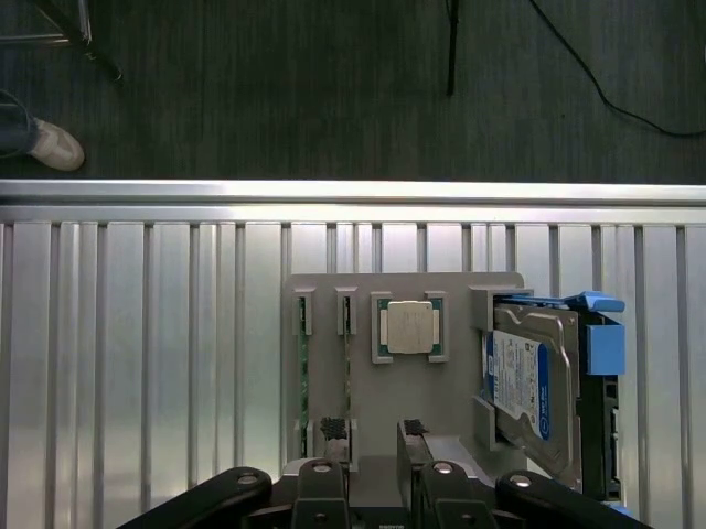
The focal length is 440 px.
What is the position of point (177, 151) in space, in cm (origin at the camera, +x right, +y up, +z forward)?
(-48.8, 33.0, 120.6)

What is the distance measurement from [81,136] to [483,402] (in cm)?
129.9

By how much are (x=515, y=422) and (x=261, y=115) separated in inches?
44.60

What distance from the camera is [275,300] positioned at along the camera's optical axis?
377 millimetres

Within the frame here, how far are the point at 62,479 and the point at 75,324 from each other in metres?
0.132

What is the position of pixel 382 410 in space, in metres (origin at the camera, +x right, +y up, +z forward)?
(0.026, -0.120, 0.369)

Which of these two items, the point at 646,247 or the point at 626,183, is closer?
the point at 646,247

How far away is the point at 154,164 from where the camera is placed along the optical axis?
1201mm

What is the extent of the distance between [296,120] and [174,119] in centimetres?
34.0

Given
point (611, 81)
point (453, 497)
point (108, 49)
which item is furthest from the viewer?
point (611, 81)

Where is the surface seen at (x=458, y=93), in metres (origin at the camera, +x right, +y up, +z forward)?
(0.311, 0.517, 1.266)

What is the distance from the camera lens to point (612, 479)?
228 millimetres

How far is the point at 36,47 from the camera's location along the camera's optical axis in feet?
3.676

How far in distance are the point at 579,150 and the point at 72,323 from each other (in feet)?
4.423

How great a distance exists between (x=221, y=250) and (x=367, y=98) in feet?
3.291

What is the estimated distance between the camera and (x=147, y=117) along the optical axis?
120.9 cm

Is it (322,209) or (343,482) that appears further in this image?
(322,209)

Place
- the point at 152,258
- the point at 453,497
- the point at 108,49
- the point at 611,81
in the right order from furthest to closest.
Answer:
the point at 611,81 → the point at 108,49 → the point at 152,258 → the point at 453,497

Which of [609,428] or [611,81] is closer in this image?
[609,428]

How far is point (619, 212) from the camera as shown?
394 millimetres

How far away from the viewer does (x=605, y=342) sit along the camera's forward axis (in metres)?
0.225

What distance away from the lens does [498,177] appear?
125.4cm

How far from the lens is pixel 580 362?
0.755ft
